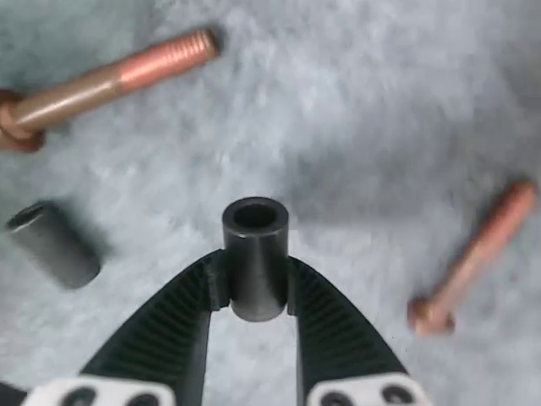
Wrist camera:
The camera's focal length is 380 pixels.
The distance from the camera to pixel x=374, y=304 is 17.2 centimetres.
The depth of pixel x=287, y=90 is 11.6 centimetres.
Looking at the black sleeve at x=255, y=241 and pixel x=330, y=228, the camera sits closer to the black sleeve at x=255, y=241.
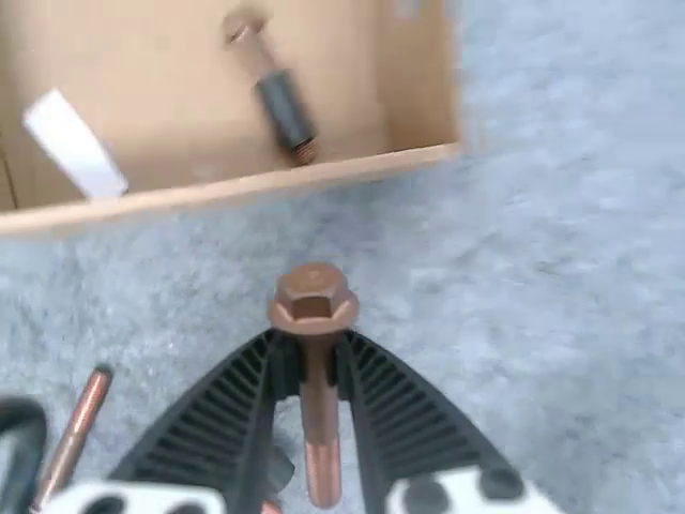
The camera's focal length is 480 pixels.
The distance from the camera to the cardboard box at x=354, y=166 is 18.9 centimetres.
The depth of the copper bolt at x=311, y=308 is 11.8 centimetres.
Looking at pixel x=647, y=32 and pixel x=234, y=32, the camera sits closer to pixel x=234, y=32.
